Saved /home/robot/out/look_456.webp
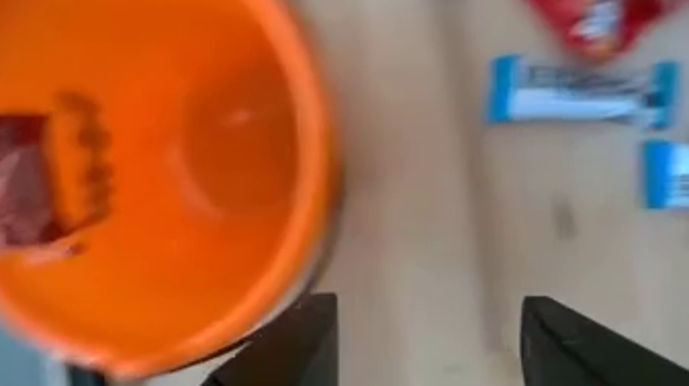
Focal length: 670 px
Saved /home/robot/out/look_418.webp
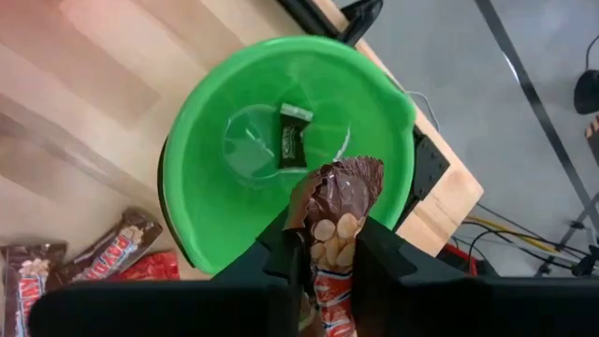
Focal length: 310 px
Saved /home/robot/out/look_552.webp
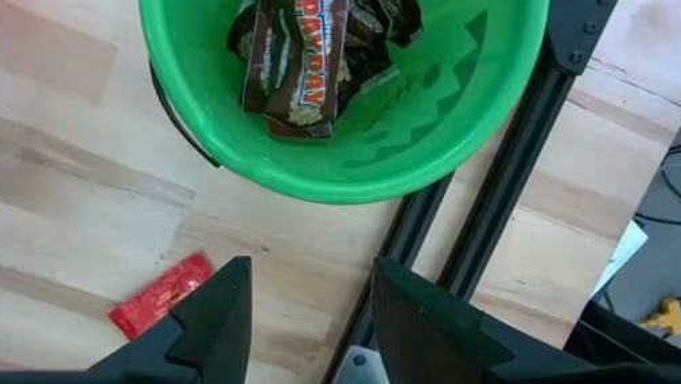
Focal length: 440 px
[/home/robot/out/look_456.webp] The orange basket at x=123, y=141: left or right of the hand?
Left.

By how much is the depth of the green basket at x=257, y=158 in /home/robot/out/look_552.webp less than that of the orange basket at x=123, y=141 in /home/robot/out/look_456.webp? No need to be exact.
6 inches.

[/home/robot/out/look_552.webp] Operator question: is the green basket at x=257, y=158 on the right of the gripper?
No.

